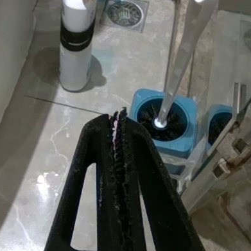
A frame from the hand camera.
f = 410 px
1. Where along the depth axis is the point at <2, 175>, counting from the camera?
73.4 cm.
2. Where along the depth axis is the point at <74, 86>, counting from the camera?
83.0 cm.
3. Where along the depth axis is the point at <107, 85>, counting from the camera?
86.7 cm.
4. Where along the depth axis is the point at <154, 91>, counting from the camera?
66.7 cm.
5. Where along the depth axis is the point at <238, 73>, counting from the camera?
88.4 cm.
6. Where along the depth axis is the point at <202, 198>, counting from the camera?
59.0 cm.
